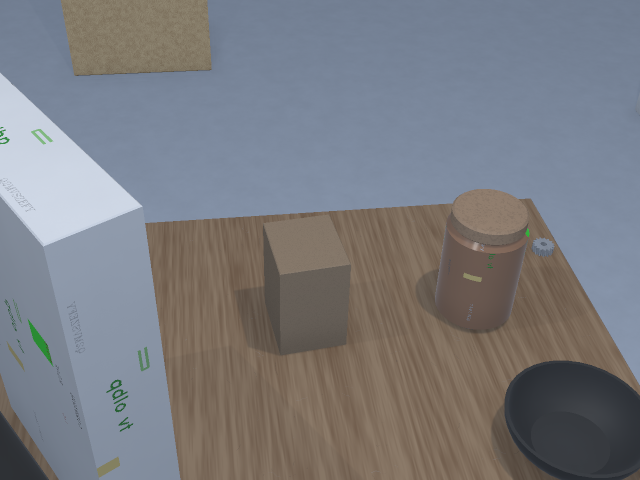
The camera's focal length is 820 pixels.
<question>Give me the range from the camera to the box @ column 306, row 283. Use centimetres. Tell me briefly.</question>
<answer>About 69.5 cm.</answer>
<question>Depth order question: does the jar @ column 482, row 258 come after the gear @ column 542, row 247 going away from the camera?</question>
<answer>no</answer>
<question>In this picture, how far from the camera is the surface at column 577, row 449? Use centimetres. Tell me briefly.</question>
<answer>The camera is 66.3 cm from the surface at column 577, row 449.</answer>
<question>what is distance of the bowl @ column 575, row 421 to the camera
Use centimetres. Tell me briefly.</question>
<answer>I'd estimate 68.6 cm.</answer>
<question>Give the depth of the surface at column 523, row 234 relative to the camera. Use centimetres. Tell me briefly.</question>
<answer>Estimated at 71.6 cm.</answer>
